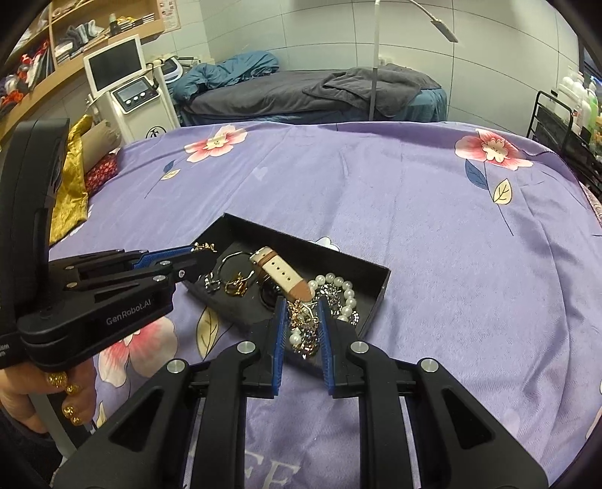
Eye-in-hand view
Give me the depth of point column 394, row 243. 23.7cm, roughly.
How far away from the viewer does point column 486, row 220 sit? The depth is 22.2cm.
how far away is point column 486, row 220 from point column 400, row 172 Straight line: 15.0cm.
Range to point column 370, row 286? Its depth is about 19.7cm.
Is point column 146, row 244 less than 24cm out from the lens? No
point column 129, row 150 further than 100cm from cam No
